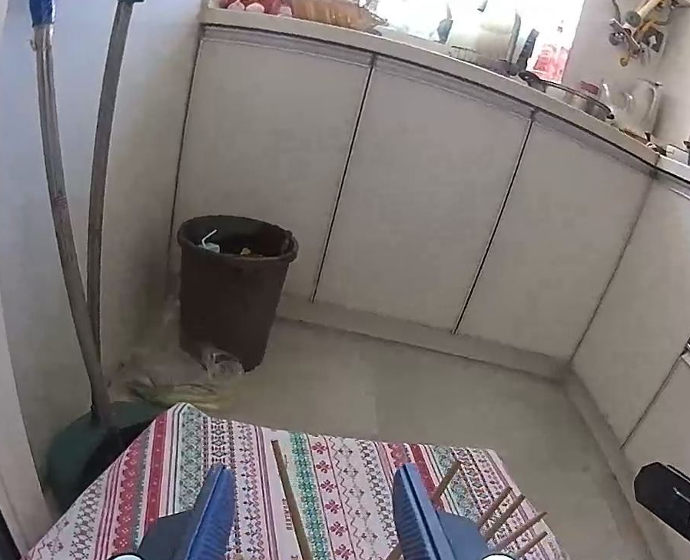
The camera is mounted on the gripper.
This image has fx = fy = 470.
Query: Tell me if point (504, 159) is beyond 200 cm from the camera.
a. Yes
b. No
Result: b. No
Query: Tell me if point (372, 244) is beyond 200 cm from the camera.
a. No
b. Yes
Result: a. No
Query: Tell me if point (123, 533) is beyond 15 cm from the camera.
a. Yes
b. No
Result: a. Yes
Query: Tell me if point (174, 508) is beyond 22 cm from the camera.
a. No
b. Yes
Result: b. Yes
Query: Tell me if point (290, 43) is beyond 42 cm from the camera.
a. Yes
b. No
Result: a. Yes
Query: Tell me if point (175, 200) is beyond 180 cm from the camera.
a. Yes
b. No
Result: b. No
